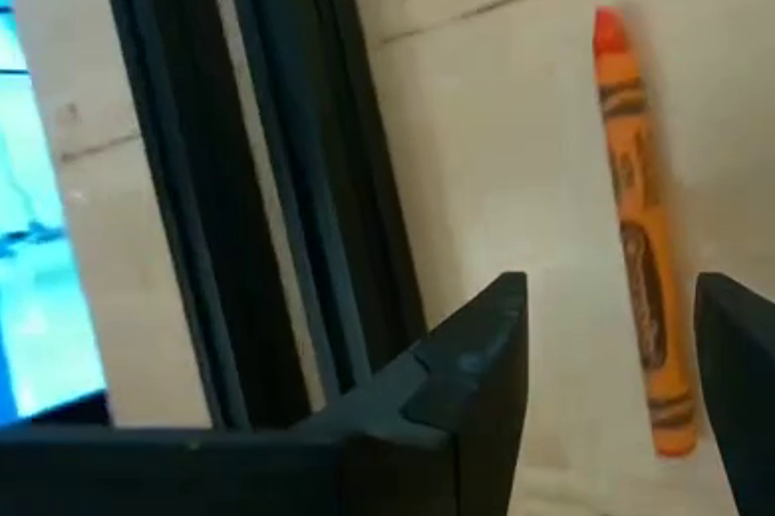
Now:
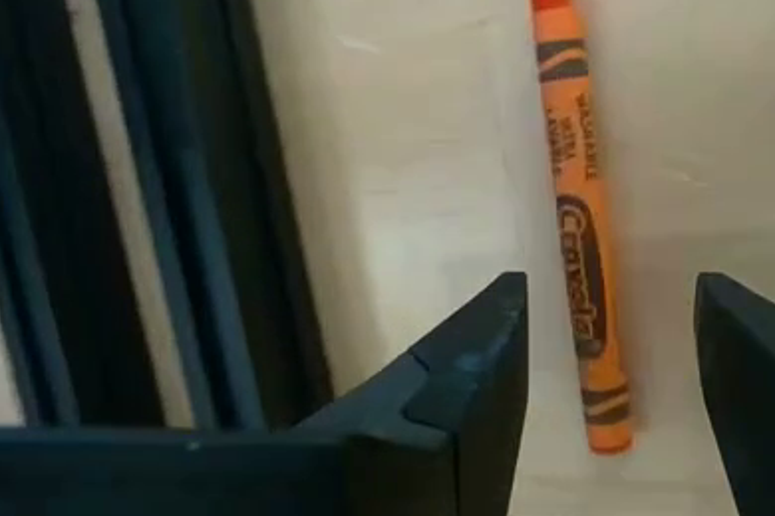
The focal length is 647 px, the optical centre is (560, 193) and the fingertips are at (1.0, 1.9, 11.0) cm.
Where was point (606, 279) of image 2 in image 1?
[667, 298]
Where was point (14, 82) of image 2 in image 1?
[193, 128]
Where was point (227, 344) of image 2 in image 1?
[352, 351]
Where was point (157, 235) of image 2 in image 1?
[297, 260]
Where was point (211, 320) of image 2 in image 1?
[340, 330]
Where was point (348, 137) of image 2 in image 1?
[447, 170]
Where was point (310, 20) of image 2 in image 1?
[414, 69]
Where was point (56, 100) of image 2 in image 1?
[223, 141]
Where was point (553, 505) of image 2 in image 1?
[630, 503]
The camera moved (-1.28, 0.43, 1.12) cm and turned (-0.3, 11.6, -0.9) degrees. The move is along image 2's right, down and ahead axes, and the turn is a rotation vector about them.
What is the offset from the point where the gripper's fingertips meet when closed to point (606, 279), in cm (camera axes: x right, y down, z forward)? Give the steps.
In image 1: (667, 298)
Lens distortion: small
With the camera's turn undone = (667, 298) rotated by (0.3, -11.6, 0.9) degrees = (533, 294)
Disparity in x = 533 − 606 = -73 px
Pixels from centre = 533 − 560 = -27 px
Depth = (focal length × move right − pixels from centre × move ahead) / disparity = (647 × (-1.28) − (-27) × 1.12) / (-73) = (-828.16 − (-30.24)) / (-73) = -797.92 / (-73) = 10.9 cm
Right of the camera = (x − centre x) × depth / focal length = (606 − 560) × 10.9 / 647 = 0.8 cm
Down from the camera = (y − centre y) × depth / focal length = (279 − 193) × 10.9 / 647 = 1.4 cm
Offset = (right, down, depth) − fingertips = (0.8, 1.4, 10.9) − (1.0, 1.9, 11.0) = (-0.2, -0.5, -0.1) cm
Would the fingertips close on that exact spot? yes
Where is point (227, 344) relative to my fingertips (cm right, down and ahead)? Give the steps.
In image 1: (352, 351)
Lens distortion: small
With the camera's turn undone = (352, 351) rotated by (0.3, -11.6, 0.9) degrees = (193, 357)
Disparity in x = 193 − 227 = -34 px
Pixels from centre = 193 − 560 = -367 px
Depth = (focal length × move right − pixels from centre × move ahead) / disparity = (647 × (-1.28) − (-367) × 1.12) / (-34) = (-828.16 − (-411.04)) / (-34) = -417.12 / (-34) = 12.3 cm
Right of the camera = (x − centre x) × depth / focal length = (227 − 560) × 12.3 / 647 = -6.3 cm
Down from the camera = (y − centre y) × depth / focal length = (344 − 193) × 12.3 / 647 = 2.9 cm
Offset = (right, down, depth) − fingertips = (-6.3, 2.9, 12.3) − (1.0, 1.9, 11.0) = (-7.3, 1.0, 1.3) cm
Would the fingertips close on that exact spot? no
